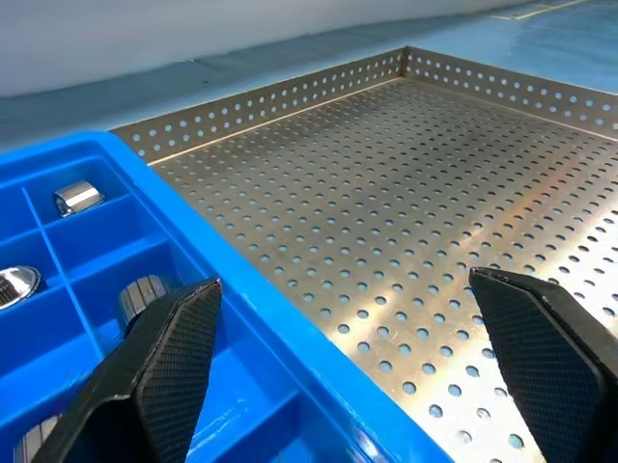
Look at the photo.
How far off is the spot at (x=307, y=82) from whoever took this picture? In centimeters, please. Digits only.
46.5

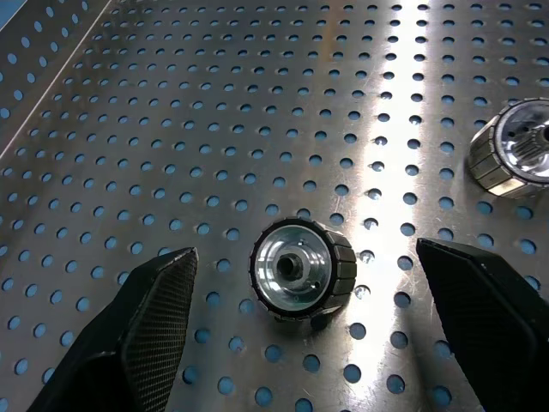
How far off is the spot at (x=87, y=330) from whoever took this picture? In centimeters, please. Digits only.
6.5

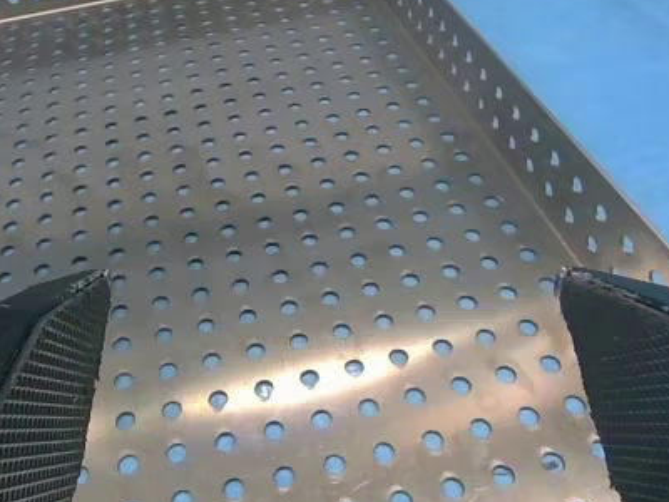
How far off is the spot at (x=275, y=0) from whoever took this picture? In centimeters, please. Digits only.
41.8

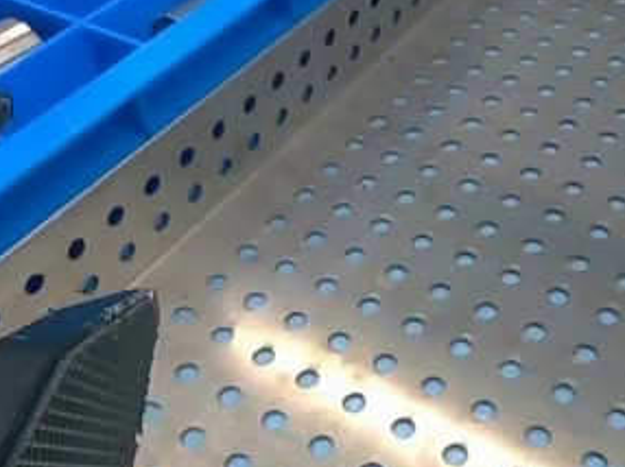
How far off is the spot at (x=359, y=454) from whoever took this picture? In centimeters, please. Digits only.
22.9

